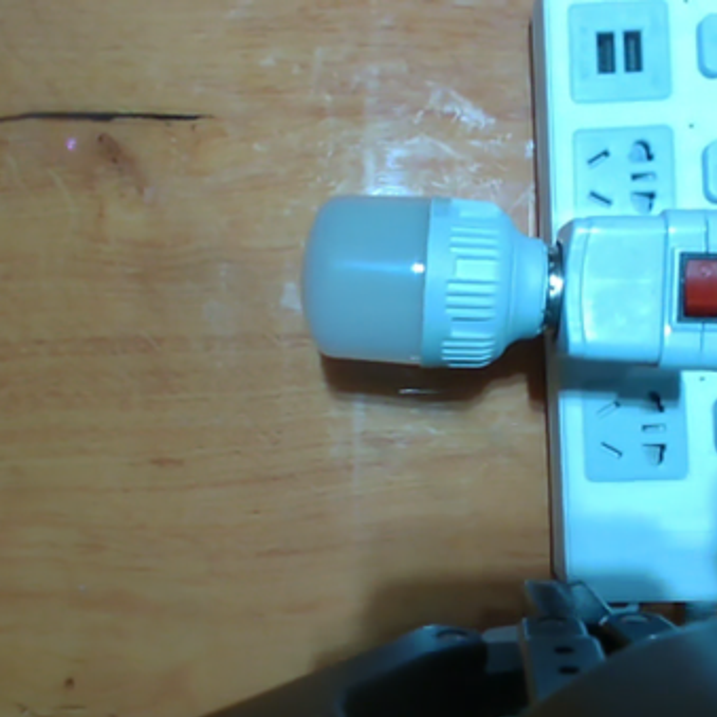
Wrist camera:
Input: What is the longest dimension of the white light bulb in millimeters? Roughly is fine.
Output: I'd say 68 mm.
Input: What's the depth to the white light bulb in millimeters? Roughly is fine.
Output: The white light bulb sits about 259 mm away.
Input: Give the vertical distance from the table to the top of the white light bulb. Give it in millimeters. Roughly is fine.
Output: Its top is 91 mm up.
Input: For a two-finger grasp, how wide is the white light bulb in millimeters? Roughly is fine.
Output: Maybe 45 mm.
